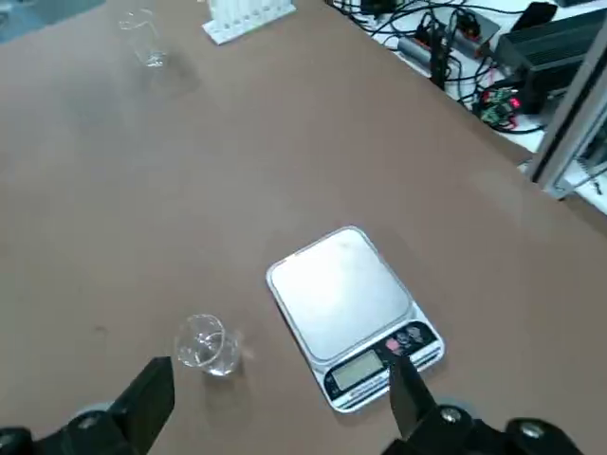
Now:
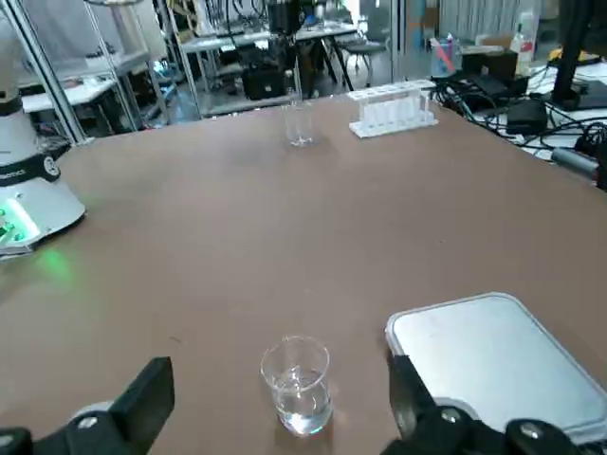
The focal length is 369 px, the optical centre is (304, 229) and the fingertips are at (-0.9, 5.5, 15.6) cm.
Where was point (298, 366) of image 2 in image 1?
[201, 334]
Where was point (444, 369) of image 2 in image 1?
[311, 306]
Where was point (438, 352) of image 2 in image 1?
[305, 292]
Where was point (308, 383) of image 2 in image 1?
[215, 346]
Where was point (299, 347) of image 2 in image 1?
[198, 323]
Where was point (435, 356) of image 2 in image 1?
[303, 297]
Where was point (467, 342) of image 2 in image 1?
[325, 279]
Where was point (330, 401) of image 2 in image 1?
[238, 344]
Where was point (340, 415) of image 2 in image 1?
[247, 353]
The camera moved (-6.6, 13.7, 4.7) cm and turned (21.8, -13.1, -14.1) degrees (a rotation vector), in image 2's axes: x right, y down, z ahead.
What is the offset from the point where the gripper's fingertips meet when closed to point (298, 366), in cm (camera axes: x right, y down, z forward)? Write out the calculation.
Same point in image 1: (201, 334)
Lens distortion: small
Corrected for the turn = (201, 334) rotated by (-21.8, 13.1, 14.1) degrees = (233, 478)
Parallax in y = 478 - 366 = 112 px
Pixels from centre = 478 - 229 = 249 px
Depth = (focal length * move down - pixels from centre * move ahead) / parallax = (369 * 13.7 - 249 * 4.7) / 112 = (5055.3 - 1170.3) / 112 = 3885 / 112 = 34.7 cm
Right of the camera ≈ -0.6 cm
Down from the camera ≈ 13.1 cm
Offset = (right, down, depth) - fingertips = (-0.6, 13.1, 34.7) - (-0.9, 5.5, 15.6) = (0.3, 7.6, 19.1) cm
Would closing now pinch that exact spot? no
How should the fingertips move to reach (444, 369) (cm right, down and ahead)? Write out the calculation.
Same point in image 1: (311, 306)
Lens distortion: small
Corrected for the turn = (311, 306) rotated by (-21.8, 13.1, 14.1) degrees = (363, 489)
Parallax in y = 489 - 369 = 120 px
Pixels from centre = 489 - 229 = 260 px
Depth = (focal length * move down - pixels from centre * move ahead) / parallax = (369 * 13.7 - 260 * 4.7) / 120 = (5055.3 - 1222) / 120 = 3833.3 / 120 = 31.9 cm
Right of the camera ≈ 12.2 cm
Down from the camera ≈ 12.3 cm
Offset = (right, down, depth) - fingertips = (12.2, 12.3, 31.9) - (-0.9, 5.5, 15.6) = (13.1, 6.8, 16.3) cm
Would closing now pinch that exact spot? no
